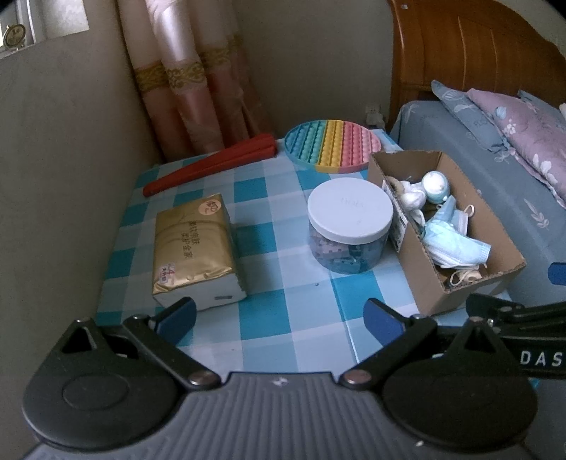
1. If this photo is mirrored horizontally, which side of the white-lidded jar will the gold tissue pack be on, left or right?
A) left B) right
B
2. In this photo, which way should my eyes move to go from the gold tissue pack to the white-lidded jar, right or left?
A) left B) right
B
